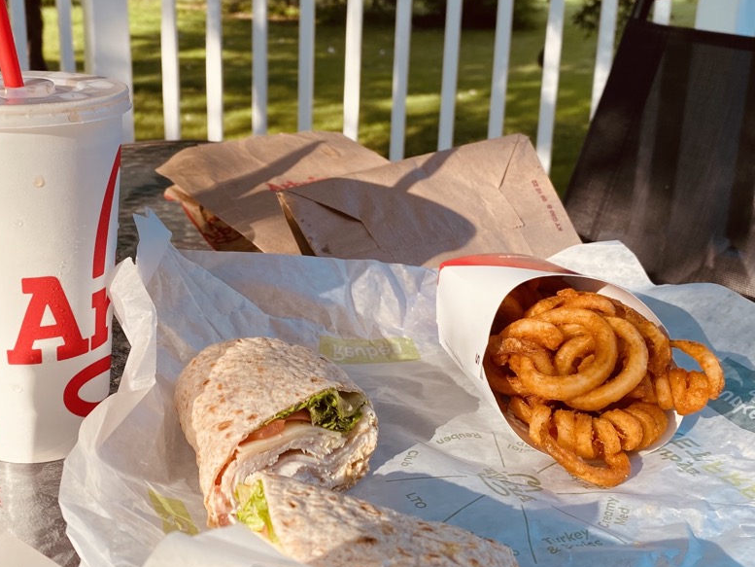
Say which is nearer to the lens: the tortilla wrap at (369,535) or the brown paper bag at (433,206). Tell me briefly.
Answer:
The tortilla wrap sits closer.
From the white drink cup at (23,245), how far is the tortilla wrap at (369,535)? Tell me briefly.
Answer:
Just about 17.8 cm.
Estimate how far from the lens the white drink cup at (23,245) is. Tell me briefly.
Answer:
Its depth is about 61.2 cm.
